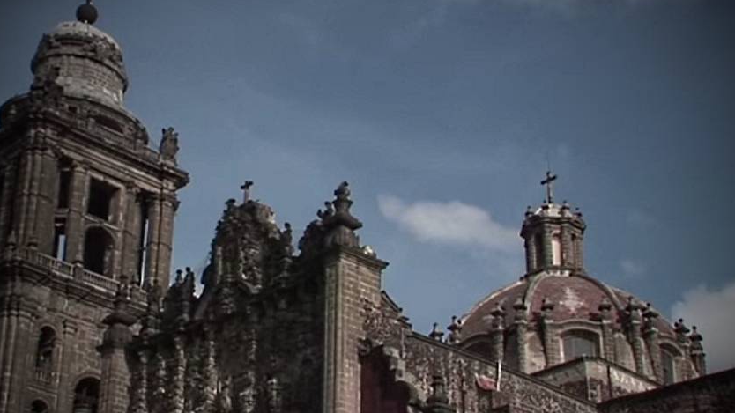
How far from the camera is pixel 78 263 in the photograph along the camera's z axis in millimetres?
41049

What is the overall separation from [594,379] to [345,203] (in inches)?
634

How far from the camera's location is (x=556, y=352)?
148ft

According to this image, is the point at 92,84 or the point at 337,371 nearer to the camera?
the point at 337,371

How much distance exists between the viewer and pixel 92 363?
40.7 m

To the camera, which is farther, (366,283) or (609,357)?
(609,357)

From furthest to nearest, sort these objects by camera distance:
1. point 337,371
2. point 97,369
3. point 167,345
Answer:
1. point 97,369
2. point 167,345
3. point 337,371

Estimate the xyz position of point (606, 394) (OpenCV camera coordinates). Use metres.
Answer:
(6.81, 5.37, 38.92)

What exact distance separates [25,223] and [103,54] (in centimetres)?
793

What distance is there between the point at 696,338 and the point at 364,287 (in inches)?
1049

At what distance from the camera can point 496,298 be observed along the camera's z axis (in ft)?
162

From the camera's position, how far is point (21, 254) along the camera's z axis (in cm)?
3973

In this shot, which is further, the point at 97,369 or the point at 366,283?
the point at 97,369

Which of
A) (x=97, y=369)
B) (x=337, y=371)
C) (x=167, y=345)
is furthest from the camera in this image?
(x=97, y=369)

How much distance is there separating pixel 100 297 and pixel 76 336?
1.44 m

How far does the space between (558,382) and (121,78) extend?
18.0 m

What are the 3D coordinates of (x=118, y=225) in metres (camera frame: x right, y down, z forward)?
(-7.80, 0.61, 42.85)

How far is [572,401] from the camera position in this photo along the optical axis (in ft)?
107

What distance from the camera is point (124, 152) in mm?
43505

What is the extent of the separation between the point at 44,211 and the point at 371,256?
1819 centimetres

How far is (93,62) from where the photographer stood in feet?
149

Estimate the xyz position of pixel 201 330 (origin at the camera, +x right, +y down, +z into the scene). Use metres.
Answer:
(-3.44, 2.58, 28.32)

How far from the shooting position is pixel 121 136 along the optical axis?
144ft
